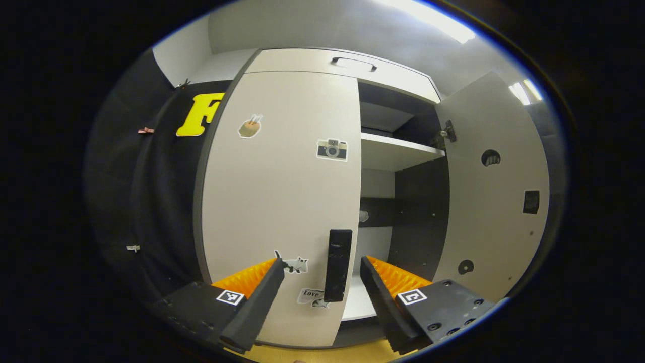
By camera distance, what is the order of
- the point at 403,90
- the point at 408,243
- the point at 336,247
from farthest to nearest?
the point at 408,243 → the point at 403,90 → the point at 336,247

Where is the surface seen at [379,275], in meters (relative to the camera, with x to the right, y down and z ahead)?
(0.045, 0.082, 0.102)

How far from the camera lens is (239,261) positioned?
0.206 metres

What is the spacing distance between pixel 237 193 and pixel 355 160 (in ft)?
0.625

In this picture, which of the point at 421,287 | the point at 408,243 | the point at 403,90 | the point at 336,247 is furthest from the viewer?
the point at 408,243

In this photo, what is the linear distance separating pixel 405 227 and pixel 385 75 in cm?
51.4

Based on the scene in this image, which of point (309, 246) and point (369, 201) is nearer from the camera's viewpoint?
point (309, 246)

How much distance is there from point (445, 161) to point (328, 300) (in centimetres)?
41.6

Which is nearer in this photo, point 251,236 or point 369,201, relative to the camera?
point 251,236

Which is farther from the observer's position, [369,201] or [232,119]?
[369,201]

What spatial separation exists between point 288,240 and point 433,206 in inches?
14.52

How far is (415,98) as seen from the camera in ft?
0.989

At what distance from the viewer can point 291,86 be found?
0.831ft

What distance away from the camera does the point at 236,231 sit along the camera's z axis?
21.2 cm

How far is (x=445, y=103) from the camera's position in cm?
26.5

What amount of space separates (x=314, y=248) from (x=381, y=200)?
437 mm

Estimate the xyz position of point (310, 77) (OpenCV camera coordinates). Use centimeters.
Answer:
(-2.3, -24.6, 26.1)

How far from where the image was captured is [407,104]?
341 millimetres

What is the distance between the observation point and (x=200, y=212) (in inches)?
8.06

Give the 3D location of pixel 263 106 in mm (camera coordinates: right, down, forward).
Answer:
(-103, -156, 242)

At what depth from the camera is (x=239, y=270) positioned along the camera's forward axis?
20.4 cm

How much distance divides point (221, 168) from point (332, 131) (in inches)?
7.47

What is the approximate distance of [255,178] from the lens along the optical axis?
22.5 cm
